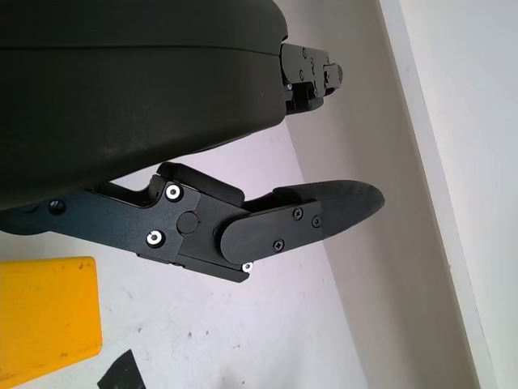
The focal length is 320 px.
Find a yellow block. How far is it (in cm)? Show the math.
Location: (49, 297)
Edges: (43, 260), (51, 371)
Apparent span = √((51 − 43)² + (371 − 260)²) = 111 px
Physical span ≈ 4.5 cm
Depth = focal length × physical span / apparent span = 320 × 4.5 / 111 = 13.0 cm
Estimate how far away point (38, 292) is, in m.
0.129
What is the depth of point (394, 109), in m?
0.564
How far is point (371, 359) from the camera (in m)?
0.702
